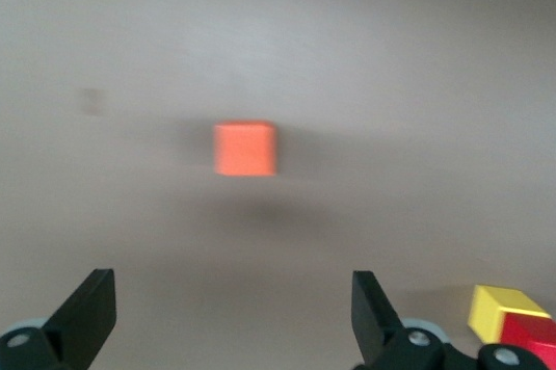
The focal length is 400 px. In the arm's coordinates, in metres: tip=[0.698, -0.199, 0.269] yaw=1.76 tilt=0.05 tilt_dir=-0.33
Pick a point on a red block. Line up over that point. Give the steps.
Red block: at (537, 335)
Spot straight below the gripper: (255, 160)
Gap right in the picture ~ 0.258 m
Gap up in the picture ~ -0.161 m
Picture right, in the arm's axes = (cos(yaw), sin(yaw)) = (cos(1.76), sin(1.76)) = (-0.188, 0.982)
Picture up, in the arm's axes = (-sin(yaw), cos(yaw)) = (-0.982, -0.188)
Move = gap right * picture right + gap up * picture up = 0.258 * (-0.188, 0.982) + (-0.161) * (-0.982, -0.188) = (0.110, 0.284) m
New position = tip + move = (0.698, -0.199) + (0.110, 0.284) = (0.808, 0.085) m
Length of the move = sqrt(0.110**2 + 0.284**2) = 0.305 m
Lined up already (within 0.02 m)? 0.305 >= 0.02, so no
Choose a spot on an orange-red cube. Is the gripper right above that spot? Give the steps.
Orange-red cube: at (243, 142)
Spot straight below the gripper: (255, 160)
Gap right in the picture ~ -0.011 m
Gap up in the picture ~ 0.017 m
Picture right, in the arm's axes = (cos(yaw), sin(yaw)) = (cos(1.76), sin(1.76)) = (-0.188, 0.982)
Picture up, in the arm's axes = (-sin(yaw), cos(yaw)) = (-0.982, -0.188)
Move = gap right * picture right + gap up * picture up = -0.011 * (-0.188, 0.982) + 0.017 * (-0.982, -0.188) = (-0.015, -0.014) m
New position = tip + move = (0.698, -0.199) + (-0.015, -0.014) = (0.683, -0.213) m
Length of the move = sqrt((-0.015)**2 + (-0.014)**2) = 0.021 m
Lined up (within 0.02 m)? 0.021 >= 0.02, so no
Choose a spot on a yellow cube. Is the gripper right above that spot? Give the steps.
Yellow cube: at (493, 301)
Spot straight below the gripper: (255, 160)
Gap right in the picture ~ 0.244 m
Gap up in the picture ~ -0.157 m
Picture right, in the arm's axes = (cos(yaw), sin(yaw)) = (cos(1.76), sin(1.76)) = (-0.188, 0.982)
Picture up, in the arm's axes = (-sin(yaw), cos(yaw)) = (-0.982, -0.188)
Move = gap right * picture right + gap up * picture up = 0.244 * (-0.188, 0.982) + (-0.157) * (-0.982, -0.188) = (0.108, 0.269) m
New position = tip + move = (0.698, -0.199) + (0.108, 0.269) = (0.806, 0.070) m
Length of the move = sqrt(0.108**2 + 0.269**2) = 0.290 m
Lined up (within 0.02 m)? 0.290 >= 0.02, so no
